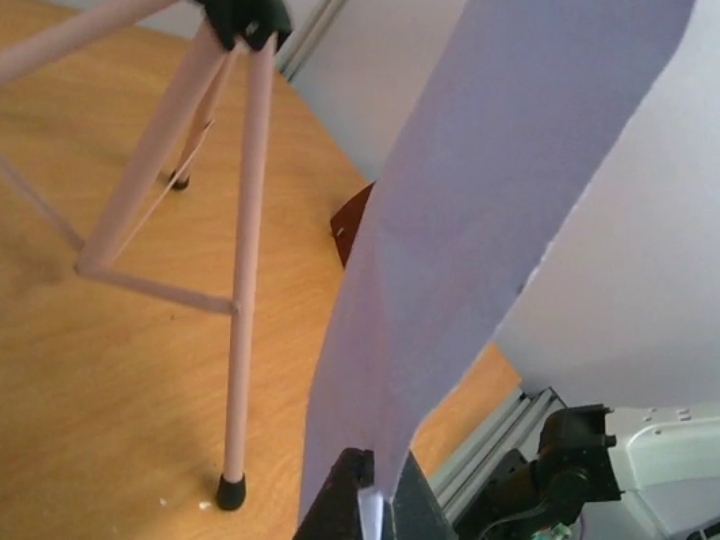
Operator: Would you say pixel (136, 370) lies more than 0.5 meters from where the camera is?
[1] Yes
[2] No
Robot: [2]
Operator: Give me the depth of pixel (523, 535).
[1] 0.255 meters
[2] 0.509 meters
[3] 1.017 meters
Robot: [2]
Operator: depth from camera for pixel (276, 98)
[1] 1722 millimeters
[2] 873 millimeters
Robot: [2]
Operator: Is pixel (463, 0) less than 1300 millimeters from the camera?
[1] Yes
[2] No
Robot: [1]
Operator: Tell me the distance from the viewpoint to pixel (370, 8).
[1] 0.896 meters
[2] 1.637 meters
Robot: [1]
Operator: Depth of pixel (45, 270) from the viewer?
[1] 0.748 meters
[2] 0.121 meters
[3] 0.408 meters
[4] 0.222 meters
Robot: [3]
